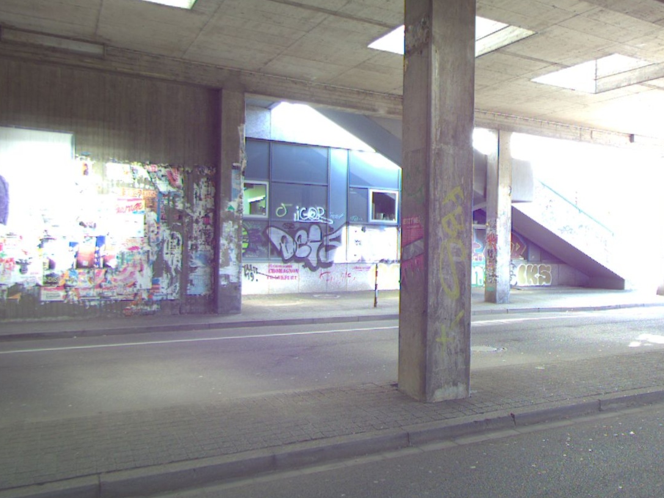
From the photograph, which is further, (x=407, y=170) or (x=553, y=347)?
(x=553, y=347)

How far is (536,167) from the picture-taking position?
20.5 meters

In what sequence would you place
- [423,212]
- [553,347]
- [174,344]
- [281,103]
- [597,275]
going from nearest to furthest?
[423,212]
[553,347]
[174,344]
[281,103]
[597,275]

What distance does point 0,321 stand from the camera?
11.2 metres

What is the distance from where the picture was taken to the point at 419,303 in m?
5.18

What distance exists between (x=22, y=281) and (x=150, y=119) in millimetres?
3623

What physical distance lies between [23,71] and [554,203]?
14431 millimetres

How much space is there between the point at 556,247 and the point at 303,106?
9740 mm

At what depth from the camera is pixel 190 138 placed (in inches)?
499

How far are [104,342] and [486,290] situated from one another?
9649mm

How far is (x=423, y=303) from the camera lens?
17.0 ft

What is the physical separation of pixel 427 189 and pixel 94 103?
8850 millimetres

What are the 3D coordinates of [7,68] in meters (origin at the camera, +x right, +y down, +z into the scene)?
(-5.57, -3.03, 11.48)

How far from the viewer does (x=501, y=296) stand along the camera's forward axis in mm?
15585

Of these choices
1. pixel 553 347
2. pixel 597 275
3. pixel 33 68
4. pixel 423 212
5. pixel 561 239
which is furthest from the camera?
pixel 597 275

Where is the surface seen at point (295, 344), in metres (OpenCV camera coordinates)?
(-0.50, 1.32, 8.83)

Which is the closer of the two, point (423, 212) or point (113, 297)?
point (423, 212)

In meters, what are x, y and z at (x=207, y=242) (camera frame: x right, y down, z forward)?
(-2.47, -0.13, 12.86)

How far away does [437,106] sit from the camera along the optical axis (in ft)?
16.8

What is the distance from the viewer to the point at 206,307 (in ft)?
42.0

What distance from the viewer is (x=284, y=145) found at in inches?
671

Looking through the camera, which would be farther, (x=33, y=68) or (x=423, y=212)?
(x=33, y=68)

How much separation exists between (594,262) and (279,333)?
1399 centimetres
